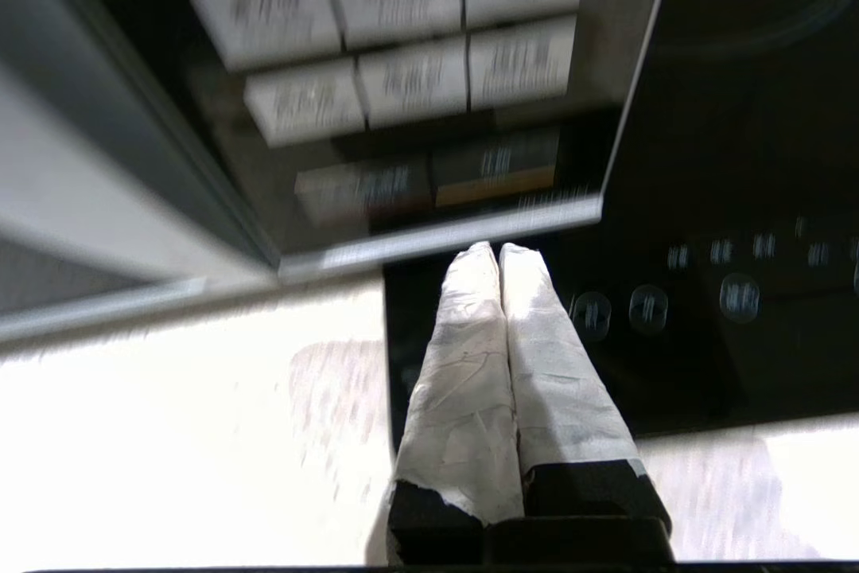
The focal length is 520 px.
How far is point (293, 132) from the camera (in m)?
0.116
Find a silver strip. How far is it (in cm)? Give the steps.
Pixel: (359, 255)
Edges: (279, 271), (601, 206)
Apparent span = √((601 − 279)² + (271 − 206)²) = 328 px
True span ≈ 10.3 cm
Depth = focal length × true span ÷ apparent span = 520 × 10.3 ÷ 328 = 16.3 cm
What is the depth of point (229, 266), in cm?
13.8
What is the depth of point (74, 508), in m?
0.170
